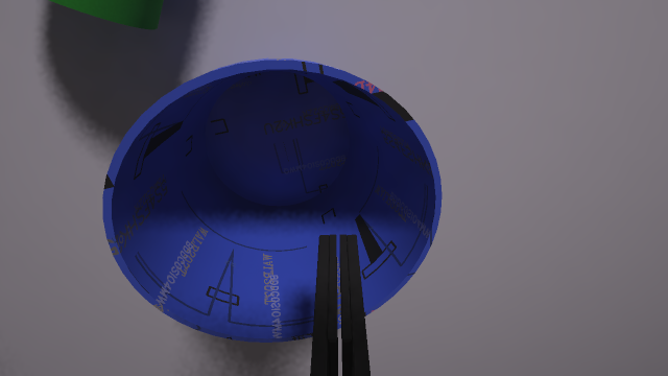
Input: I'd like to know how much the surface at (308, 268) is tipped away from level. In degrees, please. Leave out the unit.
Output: 81
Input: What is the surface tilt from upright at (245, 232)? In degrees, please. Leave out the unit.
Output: 10
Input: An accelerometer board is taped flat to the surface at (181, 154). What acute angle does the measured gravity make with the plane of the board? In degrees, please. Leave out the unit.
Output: 10
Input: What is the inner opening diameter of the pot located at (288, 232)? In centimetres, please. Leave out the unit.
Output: 12.3
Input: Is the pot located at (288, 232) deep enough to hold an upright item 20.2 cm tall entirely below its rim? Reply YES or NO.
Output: NO.
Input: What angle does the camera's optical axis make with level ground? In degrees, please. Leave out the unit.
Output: 60
